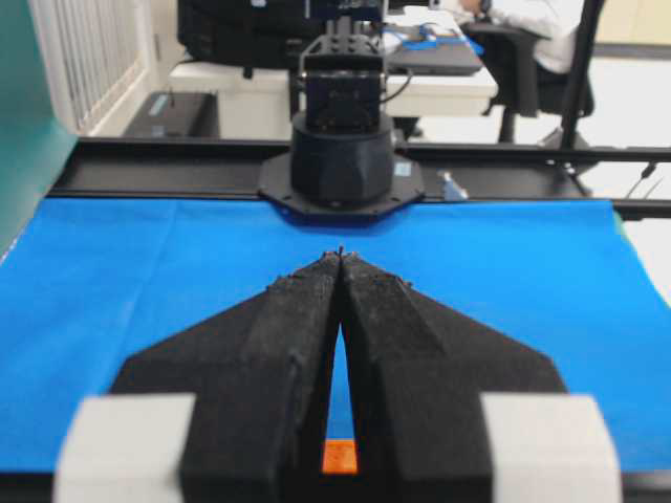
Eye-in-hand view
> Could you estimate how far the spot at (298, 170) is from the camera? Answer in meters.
It's roughly 0.792m from the lens.
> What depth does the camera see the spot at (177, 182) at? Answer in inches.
34.0in.
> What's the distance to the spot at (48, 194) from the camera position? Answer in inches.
I'd estimate 32.9in.
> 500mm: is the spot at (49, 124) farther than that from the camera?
Yes.
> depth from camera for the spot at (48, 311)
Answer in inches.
It's roughly 24.9in from the lens.
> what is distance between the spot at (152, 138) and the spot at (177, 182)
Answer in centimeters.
~12.5cm
